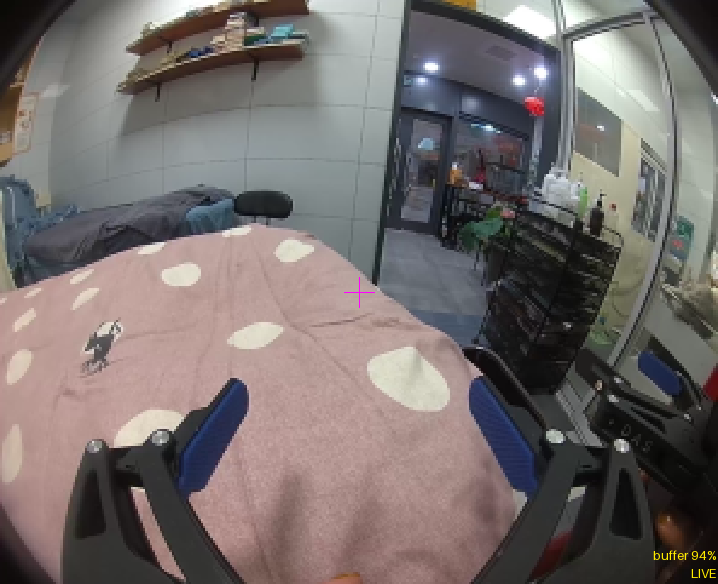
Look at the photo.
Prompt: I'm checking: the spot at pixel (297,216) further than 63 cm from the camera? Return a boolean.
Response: True

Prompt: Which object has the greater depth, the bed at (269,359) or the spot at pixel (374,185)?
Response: The spot at pixel (374,185)

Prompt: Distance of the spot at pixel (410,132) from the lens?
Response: 382 cm

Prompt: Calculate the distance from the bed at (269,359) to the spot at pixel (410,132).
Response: 463 cm

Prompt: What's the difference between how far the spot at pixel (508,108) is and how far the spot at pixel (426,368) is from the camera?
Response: 316 cm

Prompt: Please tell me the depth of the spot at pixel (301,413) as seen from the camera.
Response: 17 cm

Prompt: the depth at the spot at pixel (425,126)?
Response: 375 cm

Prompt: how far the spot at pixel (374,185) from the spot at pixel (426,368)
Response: 127 cm

